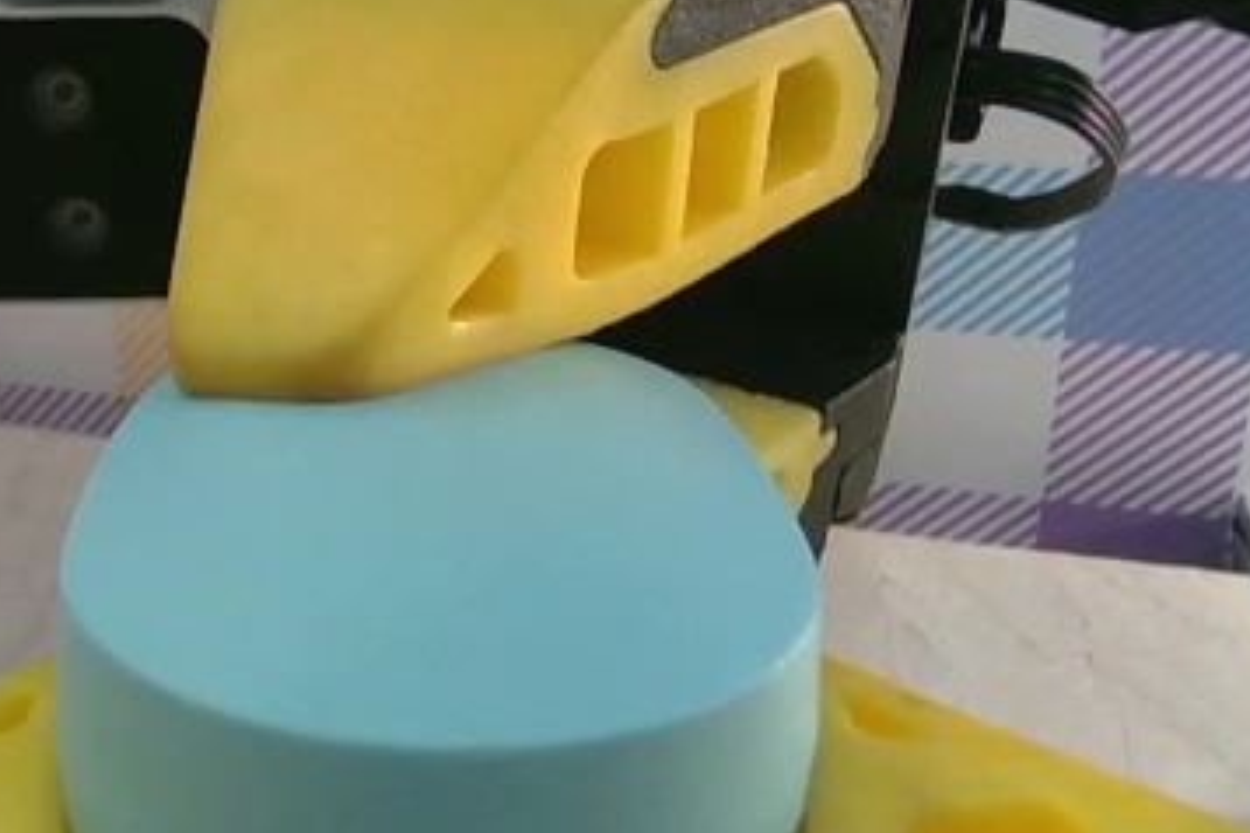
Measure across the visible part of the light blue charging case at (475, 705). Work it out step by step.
True span ≈ 3.6 cm
Edge pixels: (61, 705), (817, 705)
Apparent span = 817 - 61 = 756 px
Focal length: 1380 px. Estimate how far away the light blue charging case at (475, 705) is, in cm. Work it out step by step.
Depth = focal length * true span / apparent span = 1380 * 3.6 / 756 = 6.6 cm
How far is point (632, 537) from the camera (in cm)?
7.1
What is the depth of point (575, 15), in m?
0.090
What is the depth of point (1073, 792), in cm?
6.9
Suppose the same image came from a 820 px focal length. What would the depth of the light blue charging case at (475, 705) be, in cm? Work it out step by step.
Depth = focal length * true span / apparent span = 820 * 3.6 / 756 = 3.9 cm
